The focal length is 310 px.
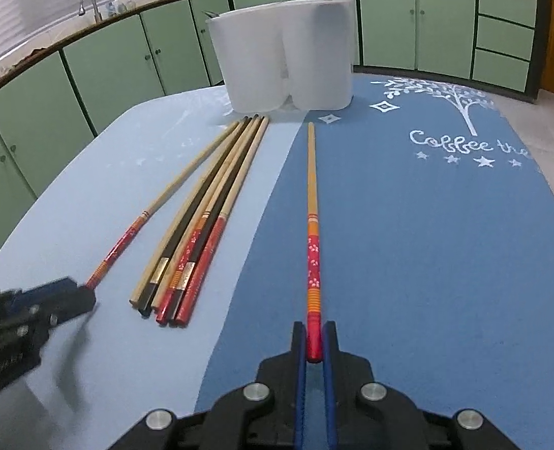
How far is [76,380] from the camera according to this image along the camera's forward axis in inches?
5.74

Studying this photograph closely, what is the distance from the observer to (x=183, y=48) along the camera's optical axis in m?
1.656

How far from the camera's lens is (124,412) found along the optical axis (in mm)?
129

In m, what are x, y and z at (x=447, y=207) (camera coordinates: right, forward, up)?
(0.113, 0.187, 0.014)

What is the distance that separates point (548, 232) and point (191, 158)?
0.311 meters

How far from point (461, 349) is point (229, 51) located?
335 millimetres

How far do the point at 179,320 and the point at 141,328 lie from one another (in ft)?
0.097

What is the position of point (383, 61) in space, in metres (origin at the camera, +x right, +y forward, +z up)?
(0.670, 1.782, 1.108)

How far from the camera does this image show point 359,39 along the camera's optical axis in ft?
5.726

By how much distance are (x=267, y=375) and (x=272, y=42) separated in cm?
30.8

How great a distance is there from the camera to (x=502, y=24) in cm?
117.6

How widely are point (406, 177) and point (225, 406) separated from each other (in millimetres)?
202

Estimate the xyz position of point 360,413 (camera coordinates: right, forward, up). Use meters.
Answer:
(0.019, 0.063, -0.045)

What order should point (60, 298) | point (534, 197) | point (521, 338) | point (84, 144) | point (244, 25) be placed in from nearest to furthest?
point (521, 338) → point (60, 298) → point (534, 197) → point (244, 25) → point (84, 144)

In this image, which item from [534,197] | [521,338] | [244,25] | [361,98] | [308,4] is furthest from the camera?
[361,98]

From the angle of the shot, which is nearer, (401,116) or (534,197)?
(534,197)

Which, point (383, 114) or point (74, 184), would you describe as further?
point (74, 184)

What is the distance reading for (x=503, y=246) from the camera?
15.5 centimetres

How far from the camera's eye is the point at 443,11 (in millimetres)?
1338

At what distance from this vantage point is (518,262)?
145 millimetres

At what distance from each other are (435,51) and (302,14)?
1.849 metres

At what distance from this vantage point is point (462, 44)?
1423 millimetres

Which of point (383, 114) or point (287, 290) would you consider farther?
point (383, 114)
